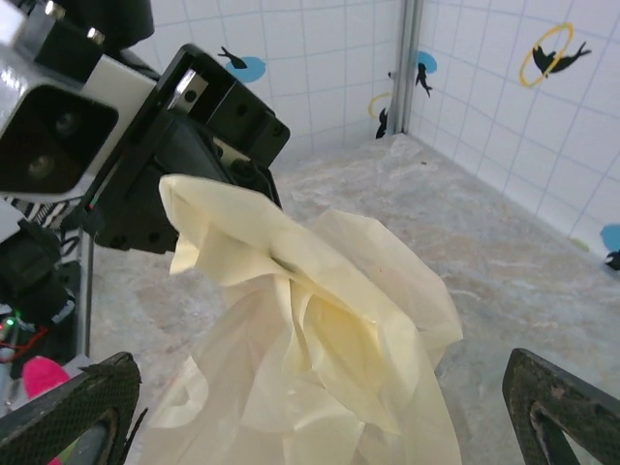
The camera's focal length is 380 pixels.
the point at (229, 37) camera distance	71.0 cm
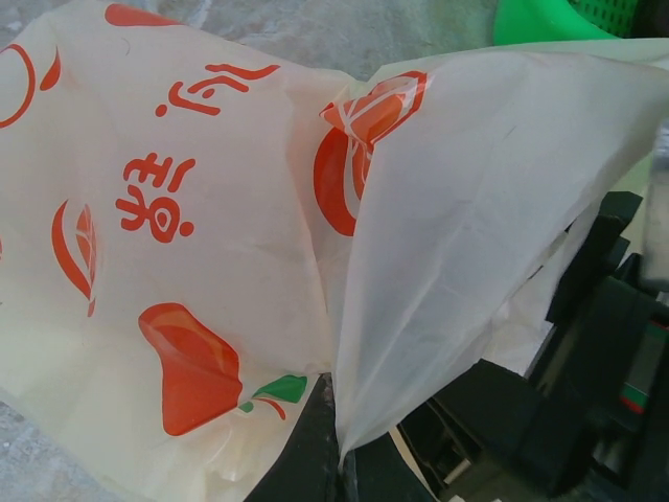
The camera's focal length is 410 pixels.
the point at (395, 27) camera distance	28.1 cm
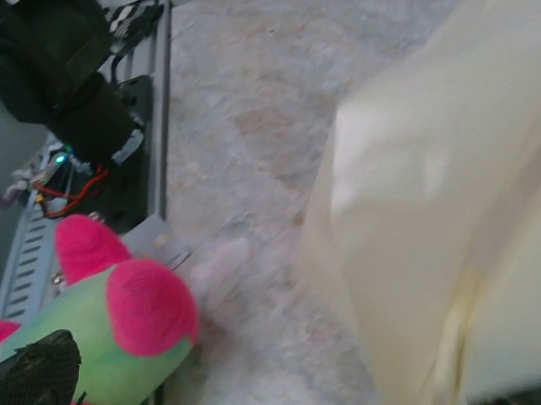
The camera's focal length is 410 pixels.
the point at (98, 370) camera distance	18.3 cm
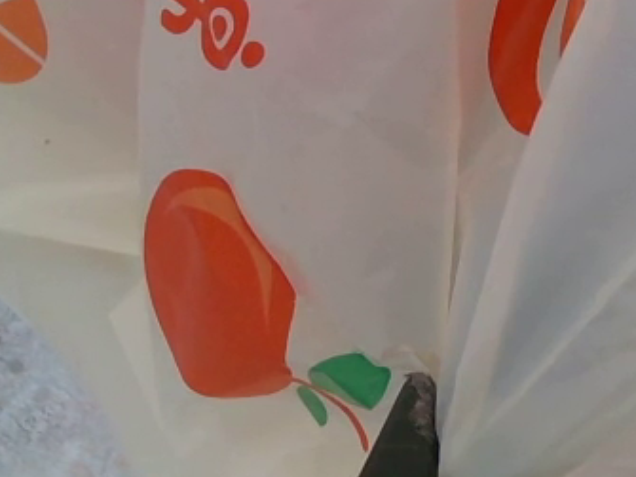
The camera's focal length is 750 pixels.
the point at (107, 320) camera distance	25.7 cm
